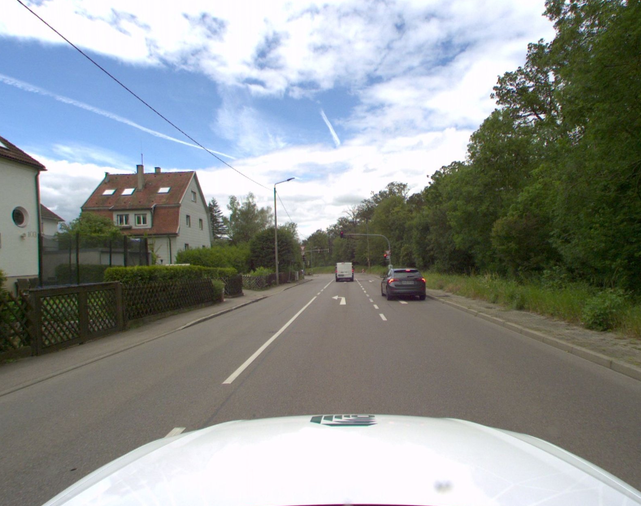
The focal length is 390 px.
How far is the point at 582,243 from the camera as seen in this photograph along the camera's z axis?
49.1 ft

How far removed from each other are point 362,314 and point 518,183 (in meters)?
20.8

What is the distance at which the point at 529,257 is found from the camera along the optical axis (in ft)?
73.7

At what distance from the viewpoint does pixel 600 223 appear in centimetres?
1317

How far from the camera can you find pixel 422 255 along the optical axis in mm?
48037

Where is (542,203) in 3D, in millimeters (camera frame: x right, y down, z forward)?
(13869, -3027, 24108)

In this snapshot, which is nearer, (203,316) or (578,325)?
(578,325)

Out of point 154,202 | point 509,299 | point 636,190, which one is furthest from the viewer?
point 154,202

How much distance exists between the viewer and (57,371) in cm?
652

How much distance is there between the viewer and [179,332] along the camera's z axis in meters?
10.6

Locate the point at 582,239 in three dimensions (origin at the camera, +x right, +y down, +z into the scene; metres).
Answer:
(10.42, -0.51, 15.21)

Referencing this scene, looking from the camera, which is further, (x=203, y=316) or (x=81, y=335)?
(x=203, y=316)

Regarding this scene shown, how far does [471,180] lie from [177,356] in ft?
87.2

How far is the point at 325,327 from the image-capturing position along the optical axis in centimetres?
1018

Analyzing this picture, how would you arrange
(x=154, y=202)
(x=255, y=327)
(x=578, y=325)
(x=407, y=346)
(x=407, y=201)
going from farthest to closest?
(x=407, y=201), (x=154, y=202), (x=255, y=327), (x=578, y=325), (x=407, y=346)

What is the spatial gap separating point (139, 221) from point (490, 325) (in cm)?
3808

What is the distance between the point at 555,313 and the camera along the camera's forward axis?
9.74m

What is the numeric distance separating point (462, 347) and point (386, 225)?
6254 centimetres

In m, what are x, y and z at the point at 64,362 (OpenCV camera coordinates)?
(-4.55, 1.94, 7.18)

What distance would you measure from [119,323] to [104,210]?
3311 cm

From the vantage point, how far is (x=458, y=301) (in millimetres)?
14920

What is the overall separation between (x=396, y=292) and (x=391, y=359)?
10.4 meters
